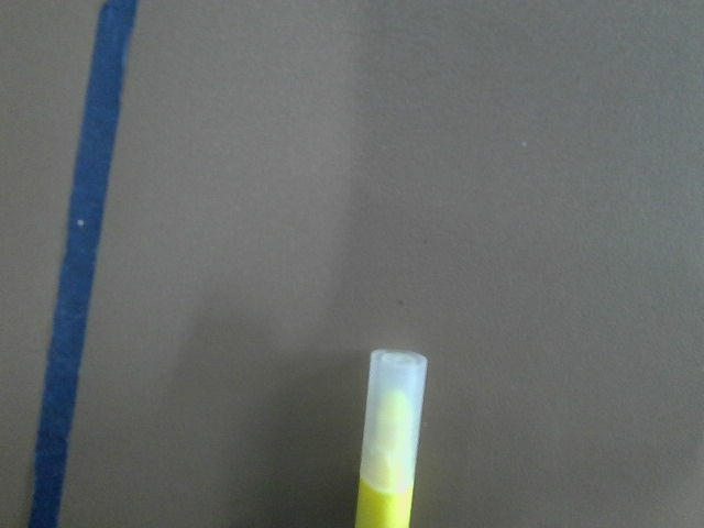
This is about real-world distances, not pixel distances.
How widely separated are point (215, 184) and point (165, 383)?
6.1cm

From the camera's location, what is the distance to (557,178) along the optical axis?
0.14 meters

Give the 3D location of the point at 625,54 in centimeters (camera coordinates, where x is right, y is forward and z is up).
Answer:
(7.4, 13.8, 5.7)

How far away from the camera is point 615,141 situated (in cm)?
14.1

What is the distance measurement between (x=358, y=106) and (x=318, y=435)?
96 millimetres

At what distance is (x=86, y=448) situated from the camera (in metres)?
0.15

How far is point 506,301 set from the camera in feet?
0.48

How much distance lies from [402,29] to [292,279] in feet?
0.25

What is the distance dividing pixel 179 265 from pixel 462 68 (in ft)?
0.32

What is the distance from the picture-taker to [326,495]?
153 mm

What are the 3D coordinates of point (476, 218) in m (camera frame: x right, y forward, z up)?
(0.035, 0.144, 0.012)

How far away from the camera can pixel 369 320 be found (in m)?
0.15

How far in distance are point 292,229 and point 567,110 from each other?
0.08 m

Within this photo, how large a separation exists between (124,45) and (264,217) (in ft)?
0.20

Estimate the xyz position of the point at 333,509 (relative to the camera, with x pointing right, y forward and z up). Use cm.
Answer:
(-0.6, 15.4, -7.5)

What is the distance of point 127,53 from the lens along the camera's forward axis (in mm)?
140

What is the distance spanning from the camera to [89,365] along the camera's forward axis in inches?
5.91

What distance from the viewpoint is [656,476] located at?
0.15 m
